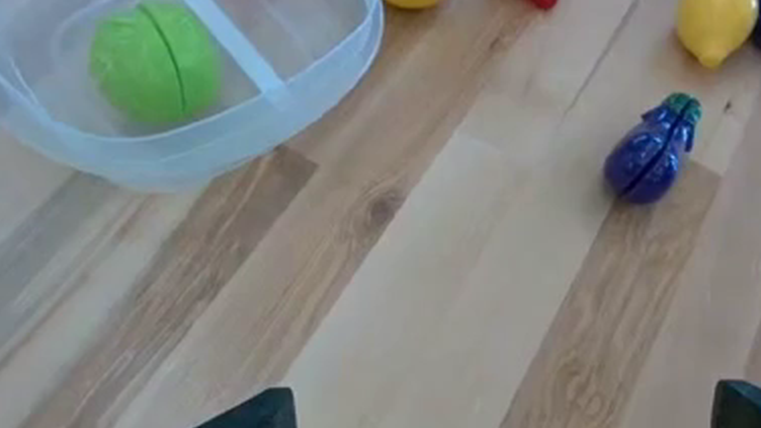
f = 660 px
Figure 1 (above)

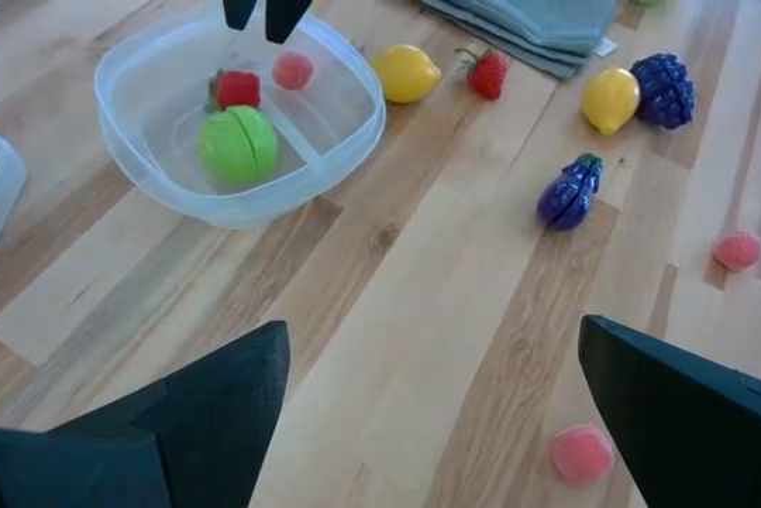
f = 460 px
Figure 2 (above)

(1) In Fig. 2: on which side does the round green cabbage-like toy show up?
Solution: Left
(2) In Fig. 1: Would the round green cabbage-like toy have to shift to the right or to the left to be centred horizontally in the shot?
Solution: Right
